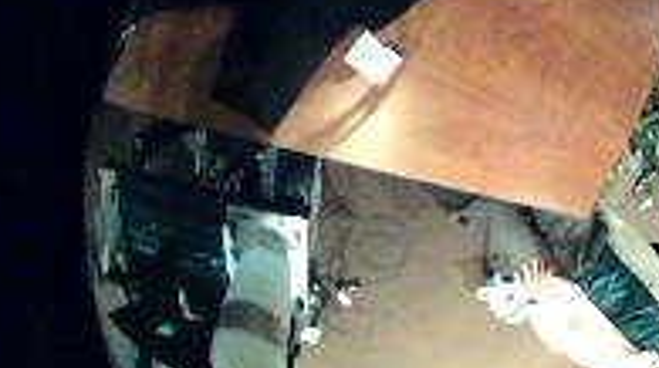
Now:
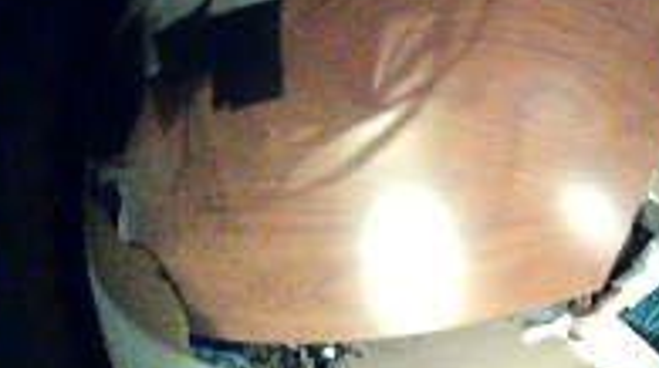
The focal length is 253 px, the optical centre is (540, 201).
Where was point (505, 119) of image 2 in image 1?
[577, 98]
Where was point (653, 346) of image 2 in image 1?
[607, 316]
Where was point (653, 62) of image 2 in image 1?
[630, 94]
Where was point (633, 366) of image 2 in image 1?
[589, 334]
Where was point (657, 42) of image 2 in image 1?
[633, 86]
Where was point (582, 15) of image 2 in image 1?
[610, 68]
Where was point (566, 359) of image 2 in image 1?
out of view
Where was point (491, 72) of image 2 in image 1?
[579, 79]
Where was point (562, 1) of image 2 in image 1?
[605, 62]
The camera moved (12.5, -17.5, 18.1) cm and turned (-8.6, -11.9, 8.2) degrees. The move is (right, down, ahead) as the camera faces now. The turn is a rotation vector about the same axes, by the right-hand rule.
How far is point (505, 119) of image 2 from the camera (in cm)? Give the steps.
Same point in image 1: (577, 98)
Lens distortion: small
Without the rotation = (577, 98) rotated by (8.6, 11.9, -8.2) degrees = (618, 35)
Shift in x = 618 − 505 = 113 px
Pixels from centre = 618 − 540 = 78 px
Depth = (focal length × move right − pixels from centre × move ahead) / shift = (253 × 12.5 − 78 × 18.1) / 113 = (3162.5 − 1411.8) / 113 = 1750.7 / 113 = 15.5 cm
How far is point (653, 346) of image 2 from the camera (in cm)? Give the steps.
Same point in image 1: (607, 316)
Lens distortion: too large to triangulate
Depth by eye ≈ 60.7 cm
